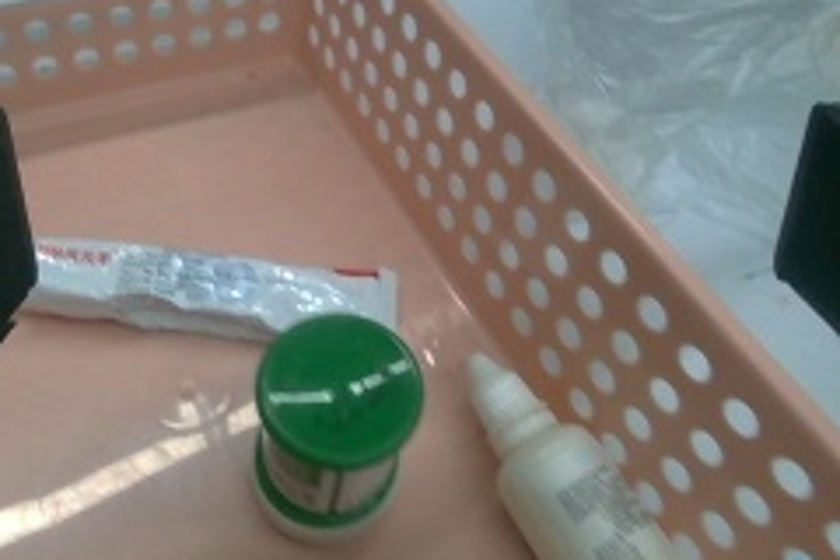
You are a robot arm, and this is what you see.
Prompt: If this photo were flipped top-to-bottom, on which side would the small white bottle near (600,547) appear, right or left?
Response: Right.

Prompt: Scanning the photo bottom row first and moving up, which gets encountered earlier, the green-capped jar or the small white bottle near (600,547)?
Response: The small white bottle.

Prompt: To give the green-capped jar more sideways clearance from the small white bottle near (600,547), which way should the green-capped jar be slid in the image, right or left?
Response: Left.

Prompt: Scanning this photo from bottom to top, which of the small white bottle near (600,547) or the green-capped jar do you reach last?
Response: The green-capped jar.

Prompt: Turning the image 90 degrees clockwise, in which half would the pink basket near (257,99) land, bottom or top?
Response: Top.

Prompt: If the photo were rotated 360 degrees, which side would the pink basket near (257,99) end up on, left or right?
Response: Left.

